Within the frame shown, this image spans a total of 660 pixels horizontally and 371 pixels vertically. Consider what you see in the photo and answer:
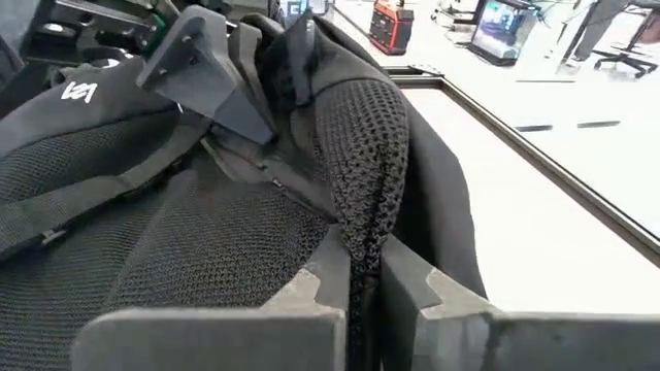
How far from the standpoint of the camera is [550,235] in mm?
384

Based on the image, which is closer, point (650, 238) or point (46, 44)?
point (46, 44)

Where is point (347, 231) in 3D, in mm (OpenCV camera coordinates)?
(5, 12, 86)

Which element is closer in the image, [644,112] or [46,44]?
[46,44]

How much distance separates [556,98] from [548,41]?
79.3 cm

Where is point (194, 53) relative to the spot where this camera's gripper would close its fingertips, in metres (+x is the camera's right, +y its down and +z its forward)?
(-0.087, -0.095, 0.081)

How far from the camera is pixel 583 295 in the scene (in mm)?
322

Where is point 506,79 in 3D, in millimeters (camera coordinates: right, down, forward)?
(1691, -1011, 3141)

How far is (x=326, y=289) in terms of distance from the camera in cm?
6.5

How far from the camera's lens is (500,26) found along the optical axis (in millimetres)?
3451

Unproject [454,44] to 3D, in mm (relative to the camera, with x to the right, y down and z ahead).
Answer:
(1451, -1634, 3826)

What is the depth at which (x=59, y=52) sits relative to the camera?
15.7 cm

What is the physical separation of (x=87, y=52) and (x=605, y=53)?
478.6cm

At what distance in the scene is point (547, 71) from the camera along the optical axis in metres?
3.322

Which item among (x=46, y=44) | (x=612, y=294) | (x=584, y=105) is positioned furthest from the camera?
(x=584, y=105)

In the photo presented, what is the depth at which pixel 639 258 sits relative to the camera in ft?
1.215

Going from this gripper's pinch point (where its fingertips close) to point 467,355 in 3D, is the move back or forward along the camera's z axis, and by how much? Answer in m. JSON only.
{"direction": "back", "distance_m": 0.067}

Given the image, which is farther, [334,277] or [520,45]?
[520,45]

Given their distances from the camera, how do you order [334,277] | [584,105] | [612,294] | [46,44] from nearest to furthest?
[334,277]
[46,44]
[612,294]
[584,105]

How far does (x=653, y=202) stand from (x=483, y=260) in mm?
2262

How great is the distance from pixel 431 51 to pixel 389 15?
0.654 m

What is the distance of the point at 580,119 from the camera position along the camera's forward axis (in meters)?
2.632

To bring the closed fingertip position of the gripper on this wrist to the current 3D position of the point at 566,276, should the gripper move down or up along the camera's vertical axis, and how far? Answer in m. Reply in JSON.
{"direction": "down", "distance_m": 0.074}

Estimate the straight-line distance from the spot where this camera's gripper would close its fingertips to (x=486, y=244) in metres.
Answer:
0.302

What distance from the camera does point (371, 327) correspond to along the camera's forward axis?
0.082 m

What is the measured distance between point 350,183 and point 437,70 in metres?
0.733

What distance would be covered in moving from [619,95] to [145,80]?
13.637 ft
